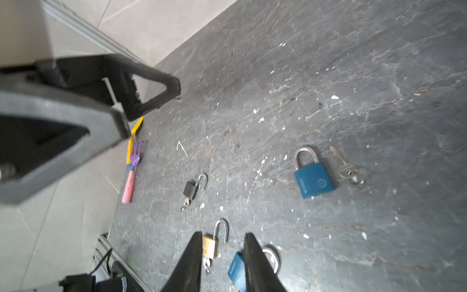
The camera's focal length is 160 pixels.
the blue padlock at [313, 179] length: 6.4 centimetres
distance camera to the brass padlock at [210, 242]: 28.9 centimetres
which farther the black padlock at [192, 187] vs the blue padlock at [313, 179]: the black padlock
real distance the brass padlock at [210, 242] to the black padlock at [192, 187]: 11.1 centimetres
